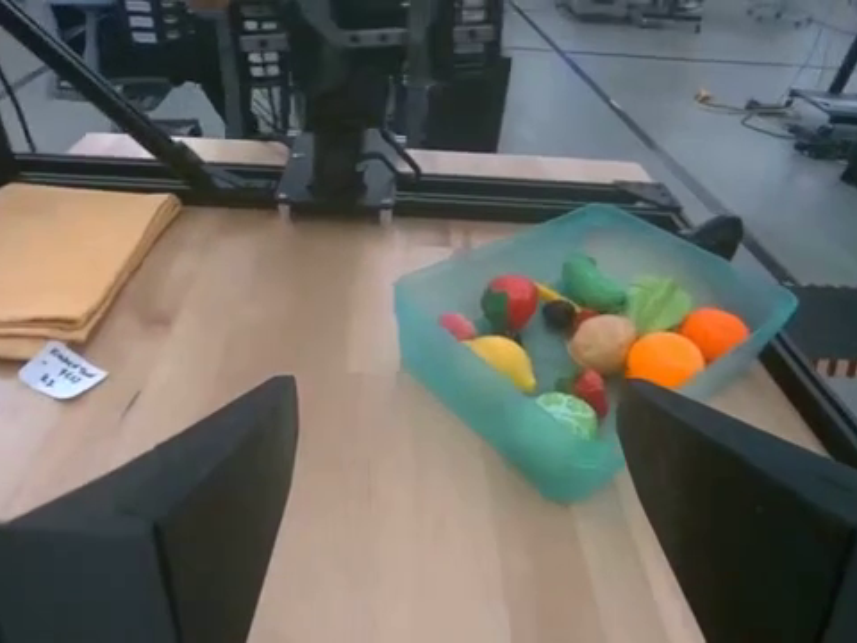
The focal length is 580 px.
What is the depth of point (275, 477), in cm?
9.9
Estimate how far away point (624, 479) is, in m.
0.37
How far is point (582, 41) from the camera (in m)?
4.33
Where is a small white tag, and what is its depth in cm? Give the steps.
Pixel: (58, 374)
Endpoints: (48, 396), (75, 354)
Size in the image = √((75 − 48)² + (396 − 354)²) = 50 px
True size ≈ 3.4 cm
Depth = focal length × true size ÷ size in the image = 580 × 3.4 ÷ 50 = 39.4 cm
